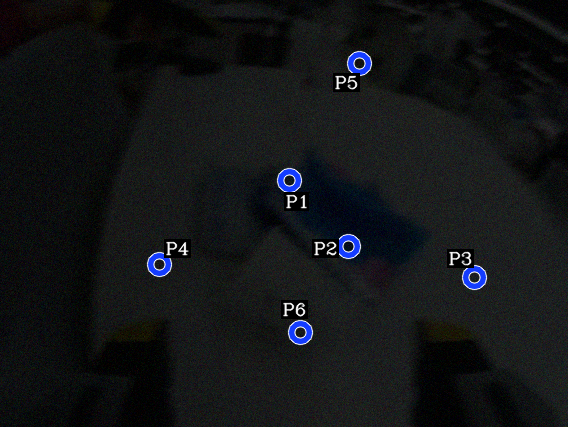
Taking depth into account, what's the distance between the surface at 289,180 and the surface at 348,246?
7.6 centimetres

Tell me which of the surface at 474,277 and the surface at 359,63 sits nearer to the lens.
The surface at 474,277

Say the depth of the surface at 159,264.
19.7 centimetres

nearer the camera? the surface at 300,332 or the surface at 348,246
The surface at 300,332

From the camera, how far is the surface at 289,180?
21.8 centimetres

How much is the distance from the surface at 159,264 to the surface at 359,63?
500.1 centimetres

